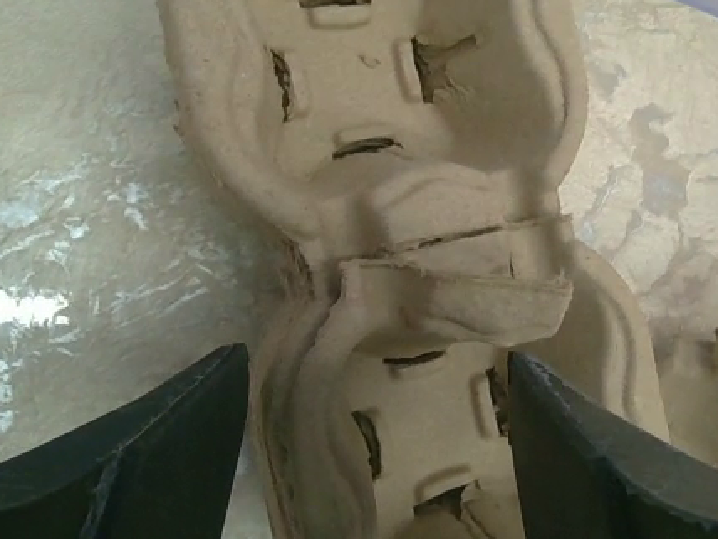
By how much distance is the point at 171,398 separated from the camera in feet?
0.364

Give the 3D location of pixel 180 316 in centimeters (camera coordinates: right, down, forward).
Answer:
(-5.4, 1.4, 20.6)

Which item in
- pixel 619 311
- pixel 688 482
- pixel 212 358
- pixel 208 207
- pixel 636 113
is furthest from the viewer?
pixel 636 113

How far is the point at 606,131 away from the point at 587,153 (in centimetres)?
1.4

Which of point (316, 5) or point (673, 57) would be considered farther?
point (673, 57)

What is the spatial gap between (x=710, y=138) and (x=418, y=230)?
0.641 feet

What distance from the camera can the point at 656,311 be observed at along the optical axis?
0.261 m

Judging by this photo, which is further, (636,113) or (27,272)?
(636,113)

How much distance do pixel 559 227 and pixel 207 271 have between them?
4.32 inches

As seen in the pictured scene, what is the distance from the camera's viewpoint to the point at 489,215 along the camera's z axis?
0.512 feet

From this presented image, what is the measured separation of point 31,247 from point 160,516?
0.124 meters

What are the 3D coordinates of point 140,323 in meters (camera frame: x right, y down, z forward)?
(-0.065, 0.016, 0.202)

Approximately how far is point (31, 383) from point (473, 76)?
0.154 m

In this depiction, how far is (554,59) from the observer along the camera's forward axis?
16.5 centimetres

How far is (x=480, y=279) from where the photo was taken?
0.142 meters

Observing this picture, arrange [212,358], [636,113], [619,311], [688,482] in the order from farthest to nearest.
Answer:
[636,113]
[619,311]
[212,358]
[688,482]

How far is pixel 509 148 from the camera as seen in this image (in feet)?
0.562

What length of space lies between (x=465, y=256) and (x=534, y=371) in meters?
0.037

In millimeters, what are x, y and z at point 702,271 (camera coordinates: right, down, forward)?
(147, 1, 269)

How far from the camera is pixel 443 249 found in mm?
150

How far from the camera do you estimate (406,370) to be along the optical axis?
0.625 ft

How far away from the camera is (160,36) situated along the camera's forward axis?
0.683 feet

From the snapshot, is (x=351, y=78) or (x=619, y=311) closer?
(x=619, y=311)
